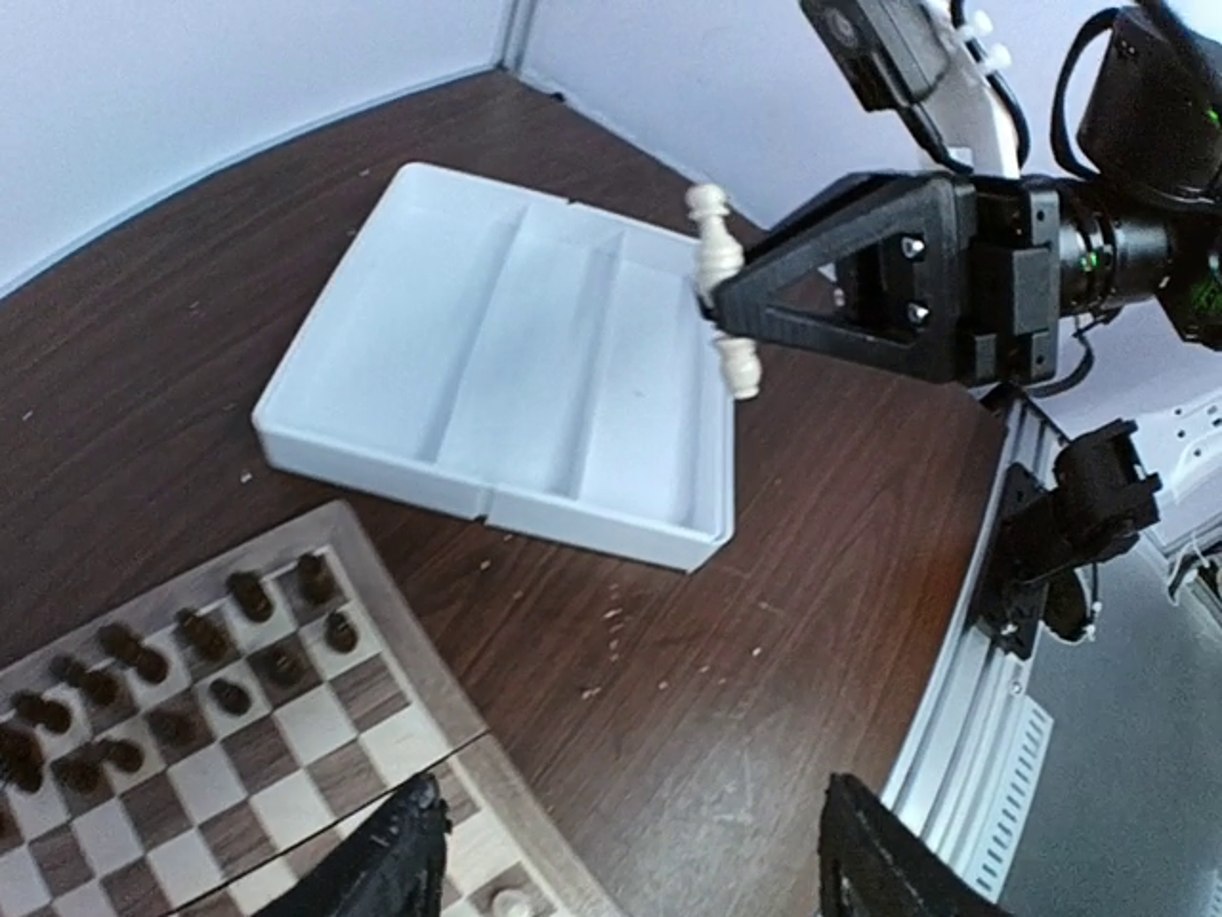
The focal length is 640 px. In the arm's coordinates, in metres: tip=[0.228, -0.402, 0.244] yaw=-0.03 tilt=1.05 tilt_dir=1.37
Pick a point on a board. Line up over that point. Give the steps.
Board: pixel (226, 812)
Spot straight below the gripper: (503, 841)
Offset right in the picture: about -0.128 m
Offset up in the picture: about -0.009 m (measured in the arm's xy plane; from this camera angle, the point appears above the landing spot)
Picture right, in the arm's axes = (cos(yaw), sin(yaw)) = (cos(-0.03), sin(-0.03)) = (1.000, -0.030)
Picture up, in the arm's axes = (-sin(yaw), cos(yaw)) = (0.030, 1.000)
Move = offset right * picture right + offset up * picture up = -0.128 * (1.000, -0.030) + (-0.009) * (0.030, 1.000) = (-0.128, -0.005) m
New position = tip + move = (0.228, -0.402) + (-0.128, -0.005) = (0.100, -0.407) m
Distance to move = sqrt((-0.128)^2 + (-0.005)^2) = 0.128 m
Already lined up (within 0.02 m)? 0.128 >= 0.02, so no
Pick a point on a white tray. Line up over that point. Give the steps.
White tray: pixel (503, 358)
Spot straight below the gripper: (503, 841)
Offset right in the picture: about -0.029 m
Offset up in the picture: about 0.296 m
Picture right, in the arm's axes = (cos(yaw), sin(yaw)) = (cos(-0.03), sin(-0.03)) = (1.000, -0.030)
Picture up, in the arm's axes = (-sin(yaw), cos(yaw)) = (0.030, 1.000)
Move = offset right * picture right + offset up * picture up = -0.029 * (1.000, -0.030) + 0.296 * (0.030, 1.000) = (-0.020, 0.297) m
New position = tip + move = (0.228, -0.402) + (-0.020, 0.297) = (0.208, -0.105) m
Distance to move = sqrt((-0.020)^2 + 0.297^2) = 0.298 m
Already lined up (within 0.02 m)? 0.298 >= 0.02, so no
